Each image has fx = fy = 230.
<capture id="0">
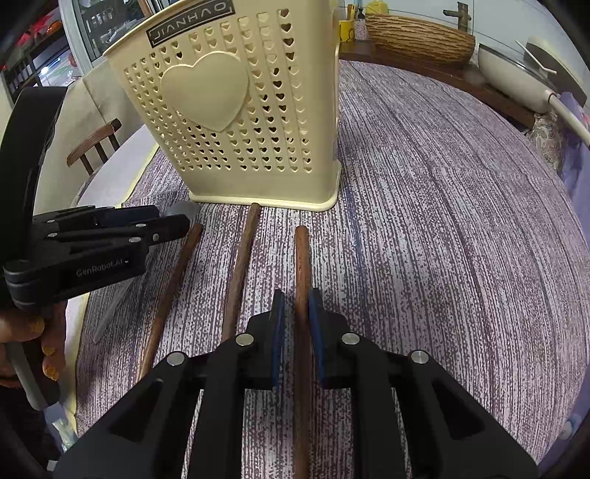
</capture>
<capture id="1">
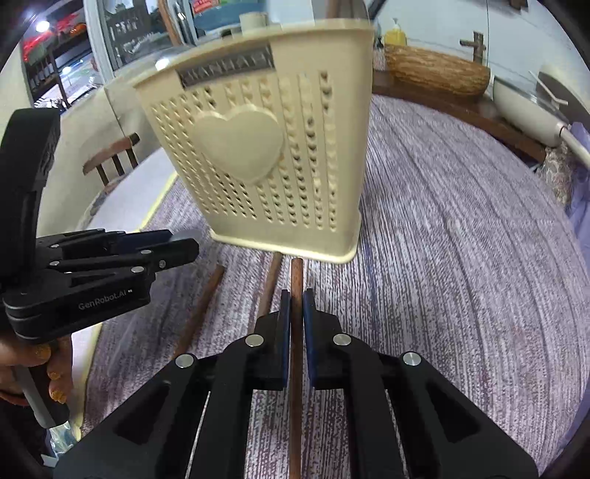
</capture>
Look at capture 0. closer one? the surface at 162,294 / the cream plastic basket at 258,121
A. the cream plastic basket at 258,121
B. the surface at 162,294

A

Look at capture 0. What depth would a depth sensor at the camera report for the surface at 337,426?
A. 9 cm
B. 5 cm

A

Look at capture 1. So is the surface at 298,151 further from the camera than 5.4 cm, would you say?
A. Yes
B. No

A

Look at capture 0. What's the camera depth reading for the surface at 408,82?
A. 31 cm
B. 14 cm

A

